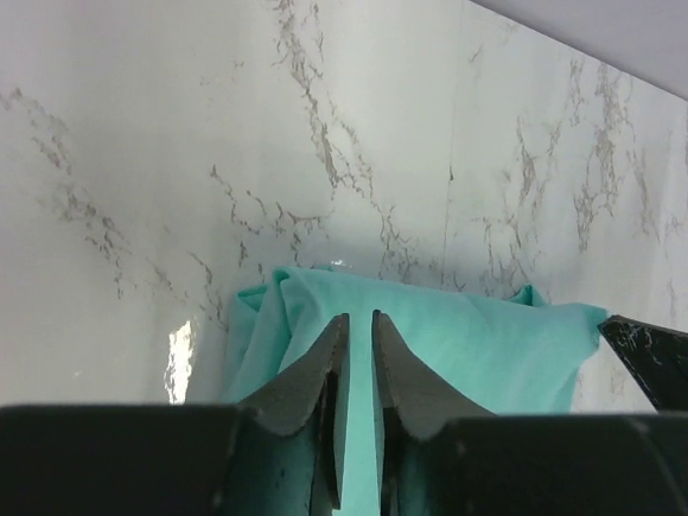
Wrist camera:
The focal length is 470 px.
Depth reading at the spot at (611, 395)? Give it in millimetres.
410
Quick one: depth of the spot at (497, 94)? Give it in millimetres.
264
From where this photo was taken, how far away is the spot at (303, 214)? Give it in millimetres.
203
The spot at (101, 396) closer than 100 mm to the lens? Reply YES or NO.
NO.
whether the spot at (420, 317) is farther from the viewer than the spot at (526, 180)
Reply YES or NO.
NO.
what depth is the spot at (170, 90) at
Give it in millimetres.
166
